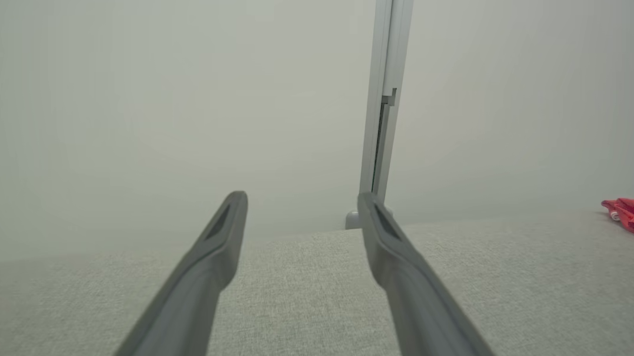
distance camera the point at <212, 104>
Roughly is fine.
Roughly 0.51 meters.

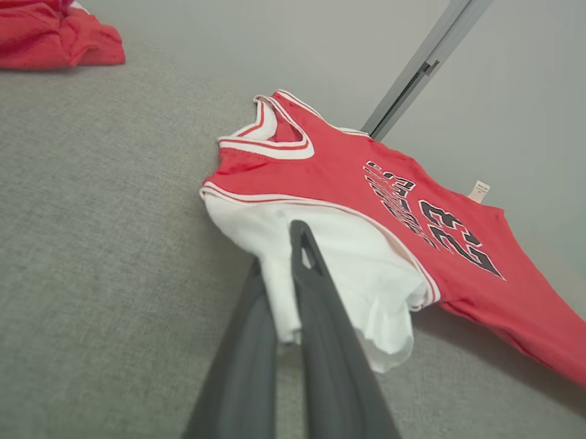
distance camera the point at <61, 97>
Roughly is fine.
Roughly 0.21 meters.

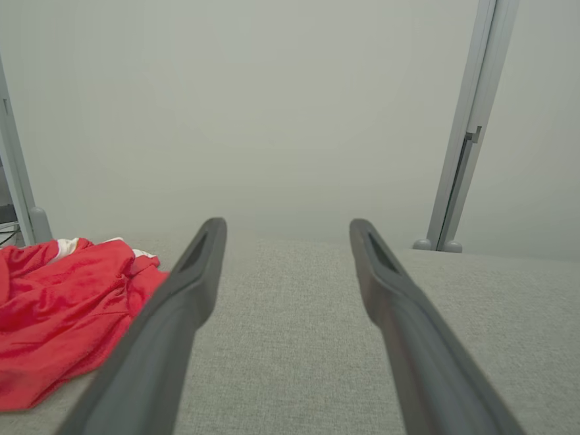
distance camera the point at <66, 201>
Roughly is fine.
Roughly 0.82 meters.

